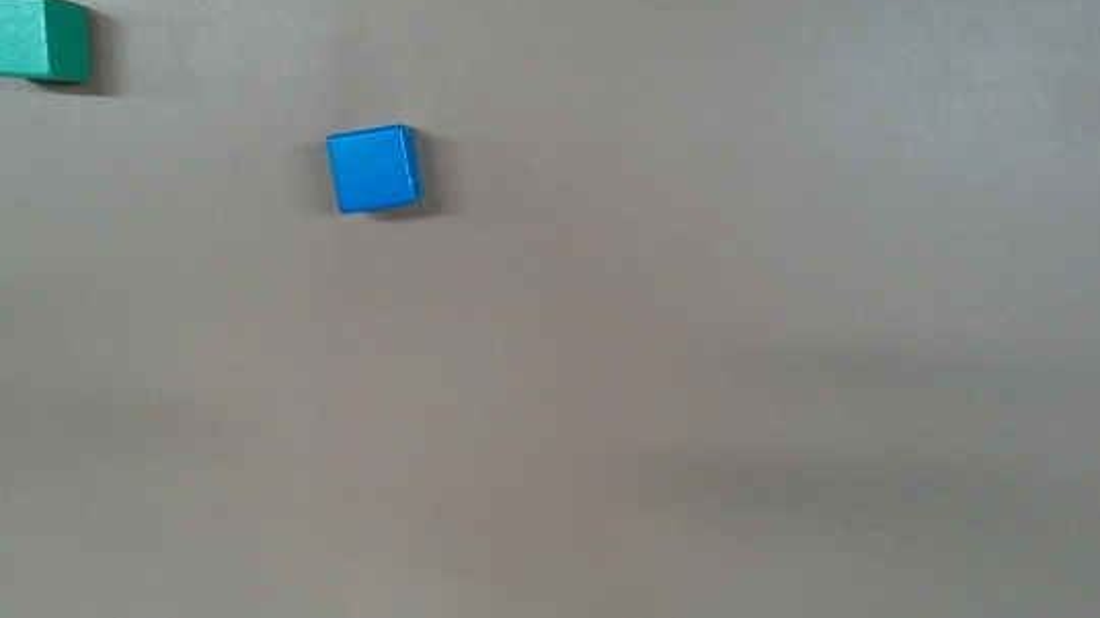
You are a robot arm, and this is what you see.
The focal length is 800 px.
Q1. What's the blue block @ (372, 161)'s width?
a: 5.4 cm
b: 3.4 cm
A1. a: 5.4 cm

